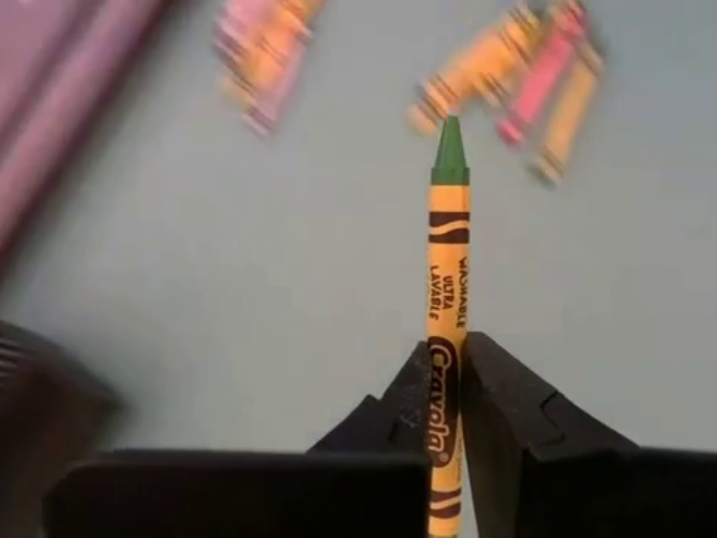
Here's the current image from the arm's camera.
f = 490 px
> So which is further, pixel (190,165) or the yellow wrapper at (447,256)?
Pixel (190,165)
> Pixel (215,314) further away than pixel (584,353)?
Yes
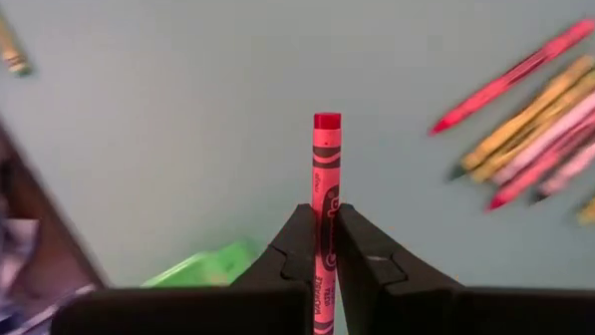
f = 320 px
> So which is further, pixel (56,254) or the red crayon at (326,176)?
Pixel (56,254)
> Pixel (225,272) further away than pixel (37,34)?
No
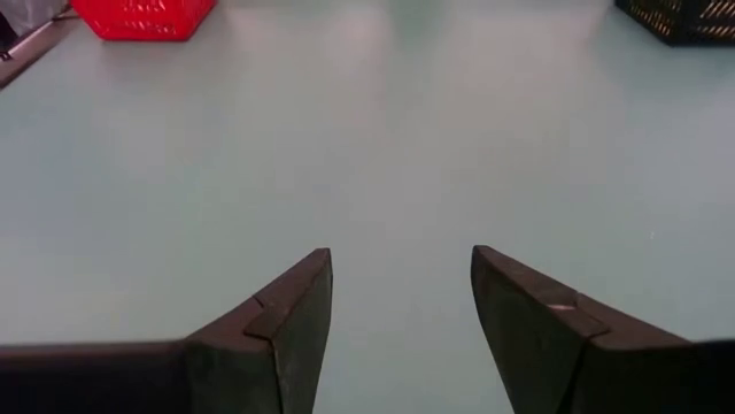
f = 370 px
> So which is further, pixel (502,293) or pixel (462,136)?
Pixel (462,136)
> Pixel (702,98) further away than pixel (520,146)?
Yes
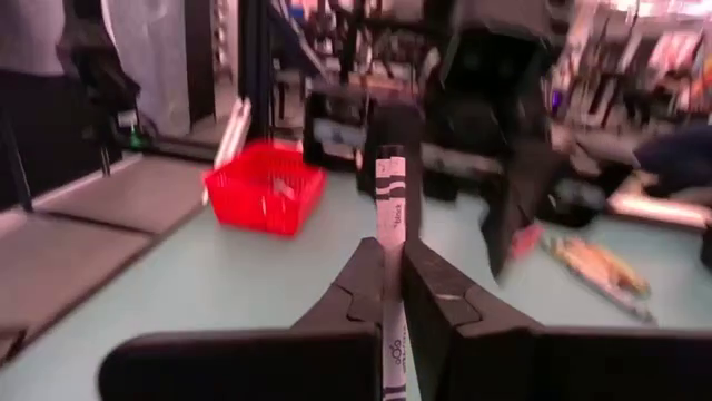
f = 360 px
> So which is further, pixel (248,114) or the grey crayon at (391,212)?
Pixel (248,114)
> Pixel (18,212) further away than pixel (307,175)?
Yes
